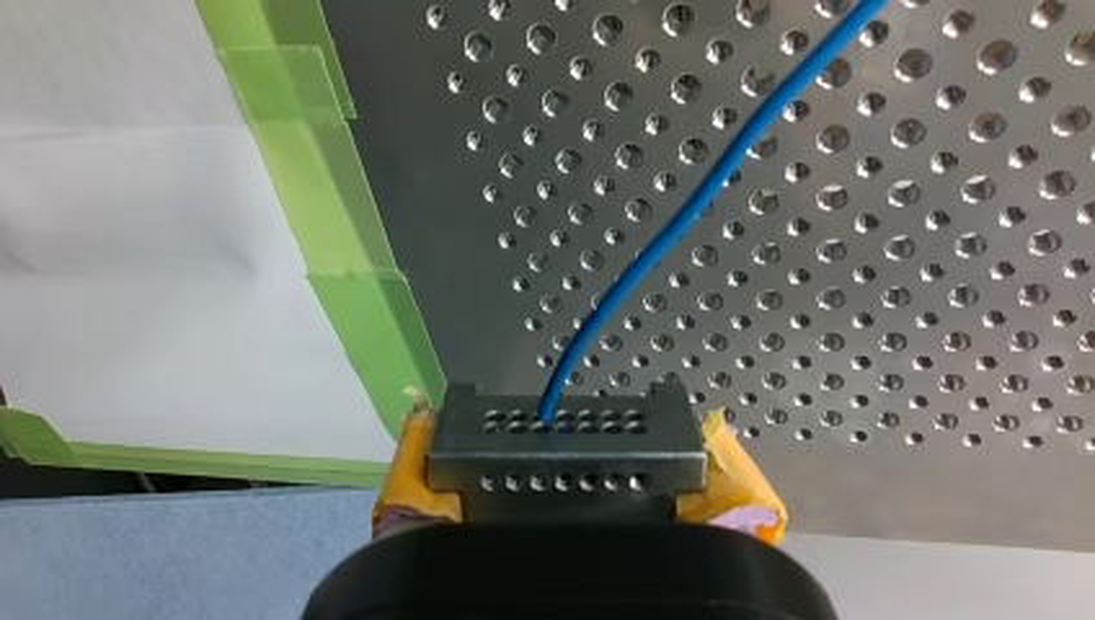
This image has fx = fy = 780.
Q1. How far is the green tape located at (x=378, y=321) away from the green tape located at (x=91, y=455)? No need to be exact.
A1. about 274mm

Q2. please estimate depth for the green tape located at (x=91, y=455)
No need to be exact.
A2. about 488mm

